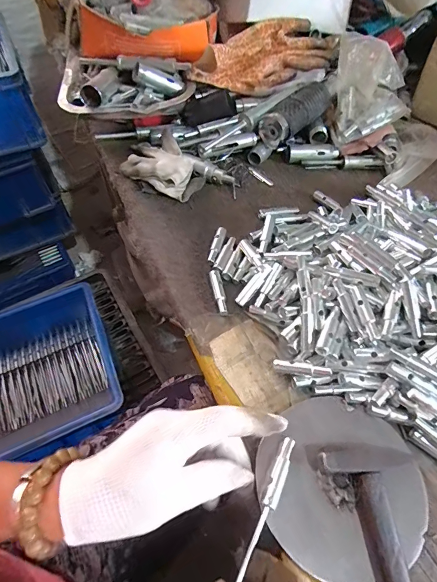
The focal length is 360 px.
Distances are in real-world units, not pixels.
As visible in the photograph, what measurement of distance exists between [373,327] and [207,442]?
6.76 inches

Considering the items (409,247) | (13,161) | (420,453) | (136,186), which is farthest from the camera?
(13,161)

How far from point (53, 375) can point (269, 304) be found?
1.529ft

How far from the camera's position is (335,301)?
342mm

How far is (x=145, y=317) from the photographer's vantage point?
3.230ft

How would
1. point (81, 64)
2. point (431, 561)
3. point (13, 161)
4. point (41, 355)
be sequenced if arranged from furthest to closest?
point (13, 161), point (41, 355), point (81, 64), point (431, 561)

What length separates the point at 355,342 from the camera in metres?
0.322

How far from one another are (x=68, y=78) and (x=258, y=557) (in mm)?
613

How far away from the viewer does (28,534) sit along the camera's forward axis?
0.772 feet

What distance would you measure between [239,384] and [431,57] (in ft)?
1.822

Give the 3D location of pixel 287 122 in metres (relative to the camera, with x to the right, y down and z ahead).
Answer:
(0.090, -0.218, 0.471)

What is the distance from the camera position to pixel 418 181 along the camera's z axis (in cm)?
50.2

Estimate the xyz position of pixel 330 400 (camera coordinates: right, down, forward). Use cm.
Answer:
(9.7, 9.5, 31.4)

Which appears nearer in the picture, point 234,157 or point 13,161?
point 234,157

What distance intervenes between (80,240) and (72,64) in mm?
740

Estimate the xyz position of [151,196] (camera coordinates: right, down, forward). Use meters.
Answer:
(-0.084, -0.120, 0.460)

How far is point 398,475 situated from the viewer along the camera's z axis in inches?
10.99

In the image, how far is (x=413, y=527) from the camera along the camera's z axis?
0.859 feet

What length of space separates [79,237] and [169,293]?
3.090 feet

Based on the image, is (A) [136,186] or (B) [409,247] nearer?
(B) [409,247]

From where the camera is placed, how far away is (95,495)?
9.66 inches

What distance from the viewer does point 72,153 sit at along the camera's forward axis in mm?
1259

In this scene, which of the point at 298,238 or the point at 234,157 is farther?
the point at 234,157
